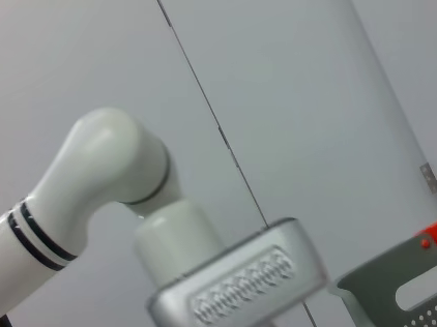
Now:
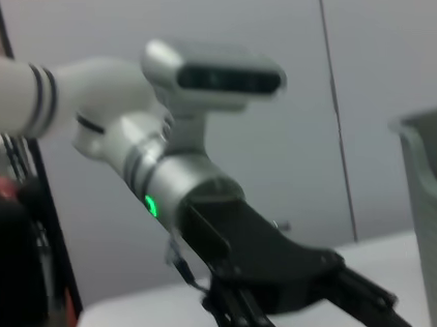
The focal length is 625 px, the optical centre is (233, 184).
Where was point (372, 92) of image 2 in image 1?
[314, 251]
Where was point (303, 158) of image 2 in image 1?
[273, 323]
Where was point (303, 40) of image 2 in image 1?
[244, 223]
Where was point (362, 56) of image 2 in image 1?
[296, 223]
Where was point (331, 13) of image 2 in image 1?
[261, 196]
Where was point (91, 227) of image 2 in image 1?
out of view
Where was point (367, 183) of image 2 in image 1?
out of view
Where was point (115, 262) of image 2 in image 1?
out of view
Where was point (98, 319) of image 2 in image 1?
out of view
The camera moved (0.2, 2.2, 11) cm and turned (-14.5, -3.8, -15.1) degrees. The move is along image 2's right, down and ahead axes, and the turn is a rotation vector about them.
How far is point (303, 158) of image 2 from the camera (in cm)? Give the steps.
Same point in image 1: (273, 323)
Lens distortion: small
Without the rotation = (273, 323) rotated by (14.5, 3.8, 15.1) degrees = (297, 175)
Disparity in y = 175 - 158 = 17 px
Pixels from centre = 175 - 184 = -9 px
Depth = (focal length * move down - pixels from centre * move ahead) / disparity = (625 * 2.2 - (-9) * 11) / 17 = (1375 - (-99)) / 17 = 1474 / 17 = 86.7 cm
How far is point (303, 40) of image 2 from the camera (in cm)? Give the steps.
Same point in image 1: (244, 223)
Lens distortion: small
Without the rotation = (244, 223) rotated by (14.5, 3.8, 15.1) degrees = (296, 72)
Disparity in y = 72 - 40 = 32 px
Pixels from centre = 72 - 184 = -112 px
Depth = (focal length * move down - pixels from centre * move ahead) / disparity = (625 * 2.2 - (-112) * 11) / 32 = (1375 - (-1232)) / 32 = 2607 / 32 = 81.5 cm
